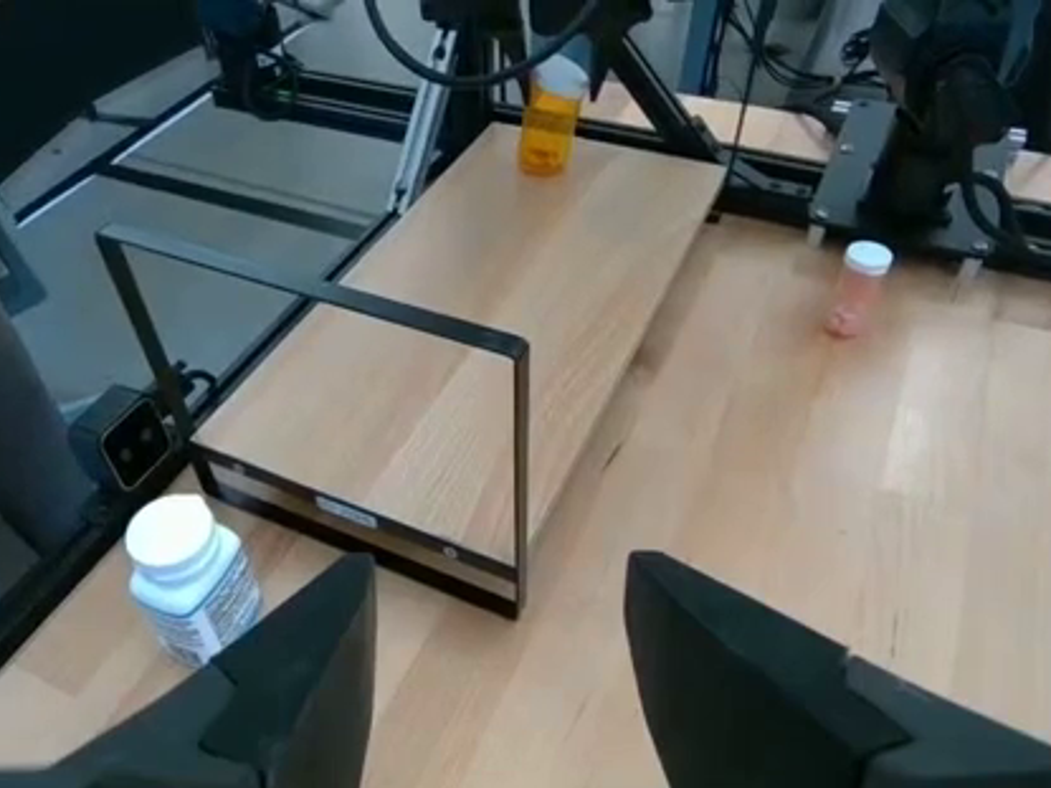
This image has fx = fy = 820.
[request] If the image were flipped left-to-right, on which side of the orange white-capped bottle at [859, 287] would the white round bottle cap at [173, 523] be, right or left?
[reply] right
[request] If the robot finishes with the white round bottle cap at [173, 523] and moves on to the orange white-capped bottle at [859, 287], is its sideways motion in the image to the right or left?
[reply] right
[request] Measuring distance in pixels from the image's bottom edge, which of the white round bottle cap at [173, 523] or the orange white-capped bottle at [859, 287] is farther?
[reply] the orange white-capped bottle
